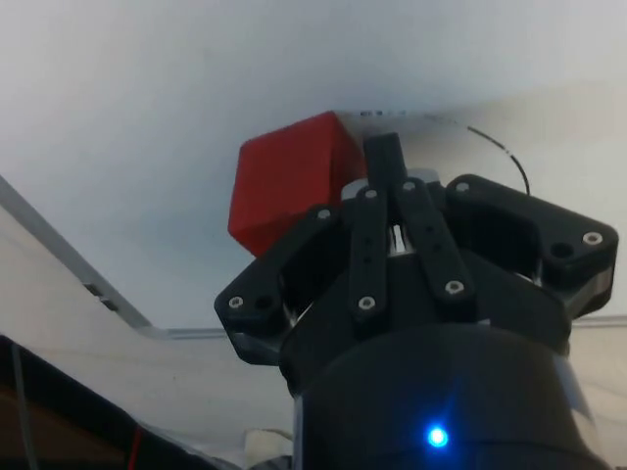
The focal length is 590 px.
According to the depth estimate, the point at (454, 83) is 24.2 centimeters from the camera.
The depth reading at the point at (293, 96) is 25.3 centimeters.
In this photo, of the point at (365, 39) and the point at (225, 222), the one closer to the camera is the point at (365, 39).
